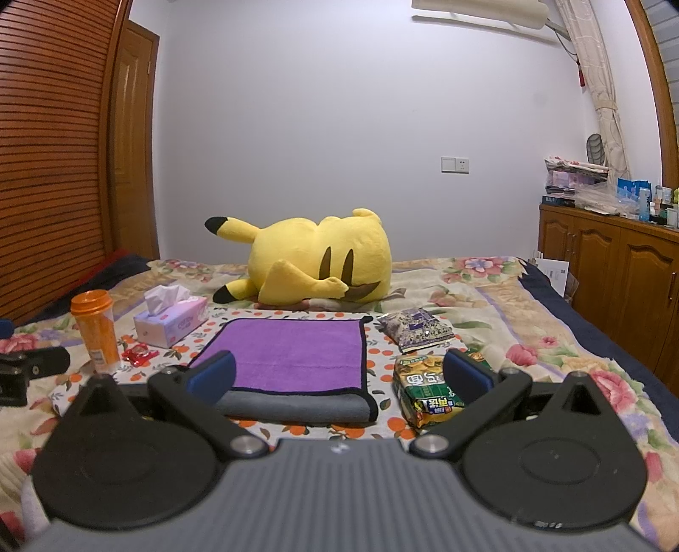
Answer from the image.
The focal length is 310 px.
the spot at pixel (410, 193)–the spot at pixel (435, 260) distance (millimetres): 773
extra depth of the spot at pixel (435, 260) over the spot at pixel (76, 303) (millimetres): 737
camera-to-spot at pixel (383, 69) distance (millimetres): 1559
distance from camera to the spot at pixel (410, 193) (millimetres): 1753
sensor-to-spot at pixel (267, 157) distance (millimetres): 1764
the spot at pixel (310, 388) depth estimate (millimetres): 426
the spot at pixel (310, 388) ↔ the spot at pixel (383, 69) distance (millimetres): 1825
